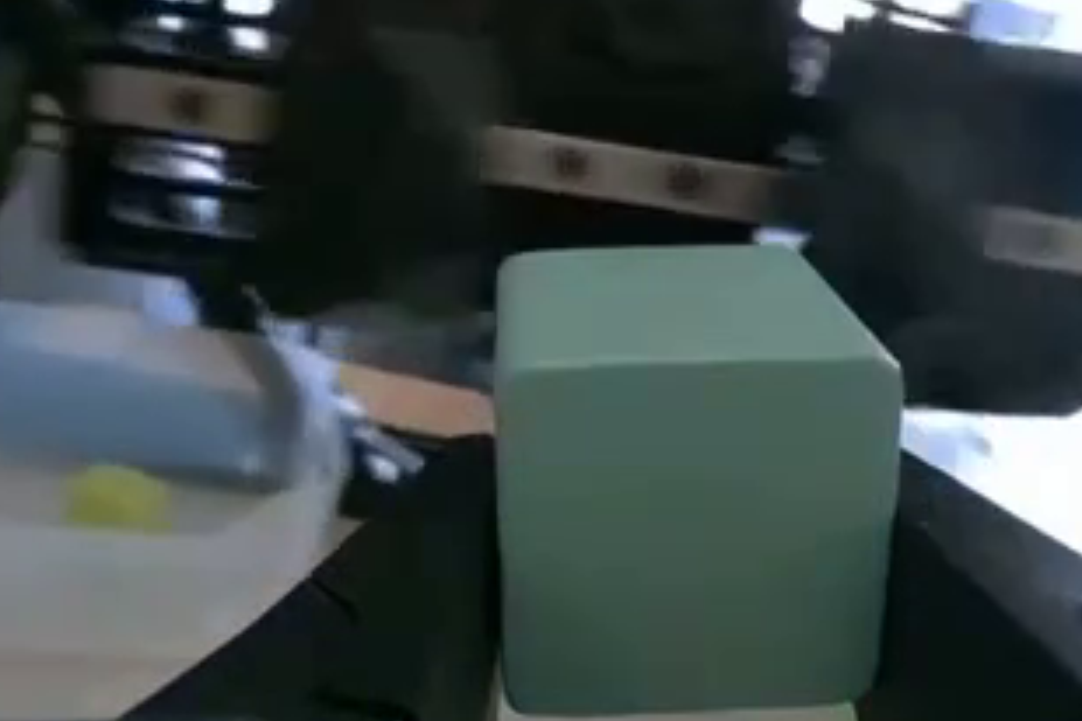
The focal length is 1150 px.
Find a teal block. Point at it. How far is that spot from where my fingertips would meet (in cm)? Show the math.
Where the fingertips would meet: pixel (695, 497), depth ~ 10.9 cm
Teal block: pixel (698, 379), depth ~ 8.5 cm
Ahead = object depth - fingertip depth = 8.5 - 10.9 = -2.4 cm
Right of the fingertips ~ -0.2 cm
Down from the fingertips ~ -1.3 cm
Straight-line distance = sqrt(ahead**2 + right**2 + down**2) = sqrt((-2.4)**2 + (-0.2)**2 + (-1.3)**2) = 2.7 cm
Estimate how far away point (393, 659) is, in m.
0.07
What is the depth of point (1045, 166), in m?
0.18
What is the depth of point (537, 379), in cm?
8.4
